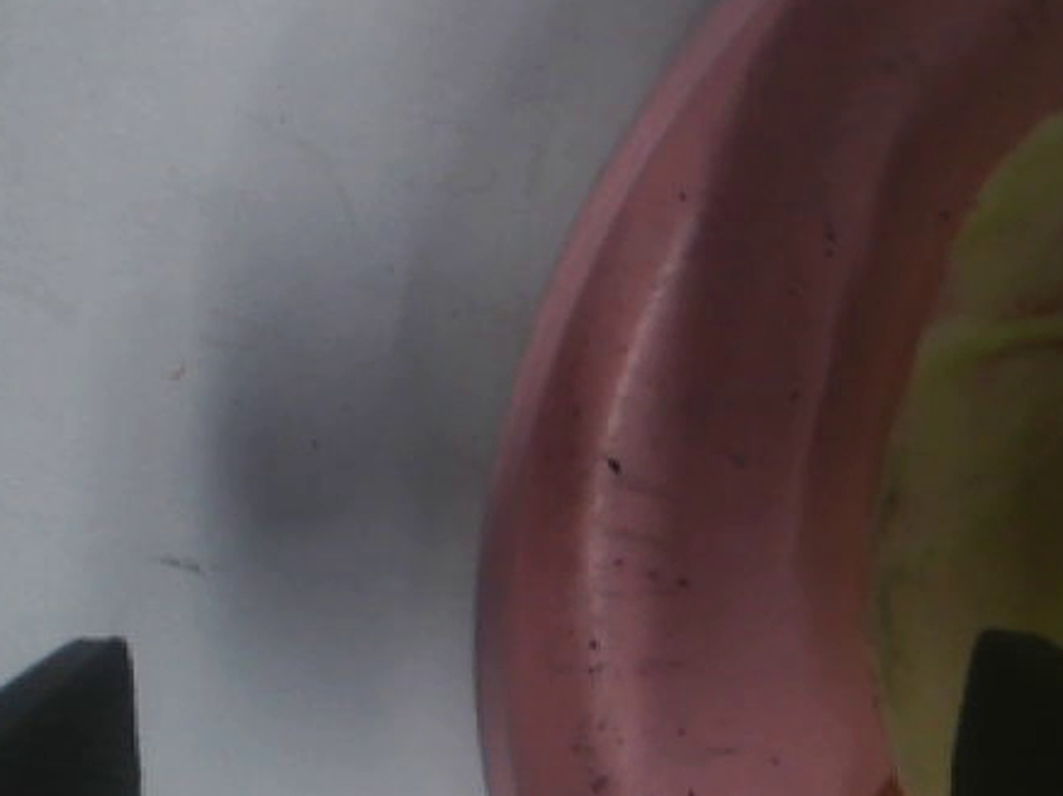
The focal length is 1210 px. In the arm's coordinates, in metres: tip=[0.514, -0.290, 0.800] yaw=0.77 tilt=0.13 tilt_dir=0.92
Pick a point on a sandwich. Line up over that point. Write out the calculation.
Sandwich: pixel (1061, 405)
Spot straight below the gripper: (503, 543)
Gap right in the picture ≈ 0.060 m
Gap up in the picture ≈ 0.025 m
Picture right, in the arm's axes = (cos(yaw), sin(yaw)) = (cos(0.77), sin(0.77)) = (0.718, 0.696)
Picture up, in the arm's axes = (-sin(yaw), cos(yaw)) = (-0.696, 0.718)
Move = gap right * picture right + gap up * picture up = 0.060 * (0.718, 0.696) + 0.025 * (-0.696, 0.718) = (0.026, 0.060) m
Target = tip + move = (0.514, -0.290) + (0.026, 0.060) = (0.540, -0.230) m
Length of the move = sqrt(0.026^2 + 0.060^2) = 0.065 m
Lined up before the move (within 0.02 m)? 0.065 >= 0.02, so no
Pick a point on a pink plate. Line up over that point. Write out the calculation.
Pink plate: pixel (672, 600)
Spot straight below the gripper: (503, 543)
Gap right in the picture ≈ 0.023 m
Gap up in the picture ≈ -0.010 m
Picture right, in the arm's axes = (cos(yaw), sin(yaw)) = (cos(0.77), sin(0.77)) = (0.718, 0.696)
Picture up, in the arm's axes = (-sin(yaw), cos(yaw)) = (-0.696, 0.718)
Move = gap right * picture right + gap up * picture up = 0.023 * (0.718, 0.696) + (-0.010) * (-0.696, 0.718) = (0.023, 0.009) m
Target = tip + move = (0.514, -0.290) + (0.023, 0.009) = (0.537, -0.281) m
Length of the move = sqrt(0.023^2 + 0.009^2) = 0.025 m
Lined up before the move (within 0.02 m)? 0.025 >= 0.02, so no
